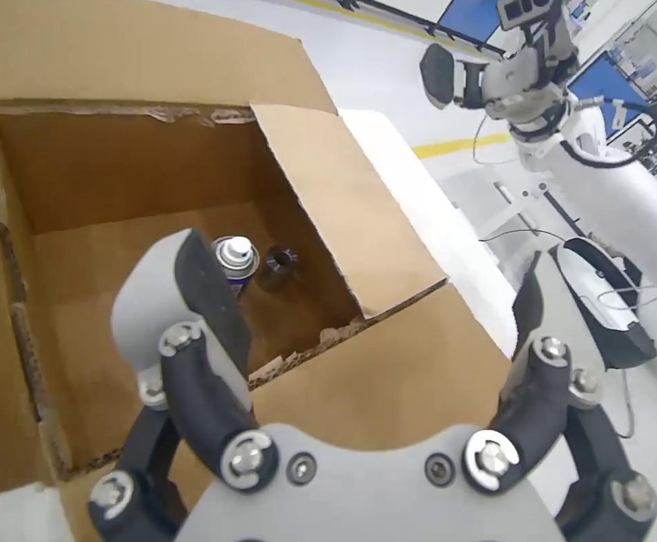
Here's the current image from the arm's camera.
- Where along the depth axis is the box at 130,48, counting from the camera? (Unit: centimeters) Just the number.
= 27.0
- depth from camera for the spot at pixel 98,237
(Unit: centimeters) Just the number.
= 35.2
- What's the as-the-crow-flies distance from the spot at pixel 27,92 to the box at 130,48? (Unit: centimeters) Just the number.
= 9.2
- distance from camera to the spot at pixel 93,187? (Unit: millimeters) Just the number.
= 306
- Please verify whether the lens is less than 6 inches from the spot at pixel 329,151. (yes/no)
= No
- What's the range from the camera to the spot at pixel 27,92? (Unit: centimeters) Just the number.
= 21.9
